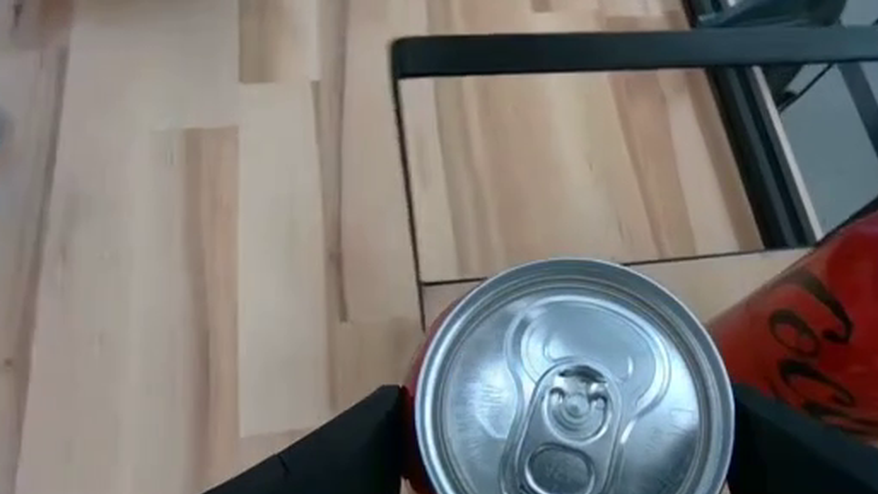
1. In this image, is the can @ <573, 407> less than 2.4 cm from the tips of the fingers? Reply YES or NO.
YES
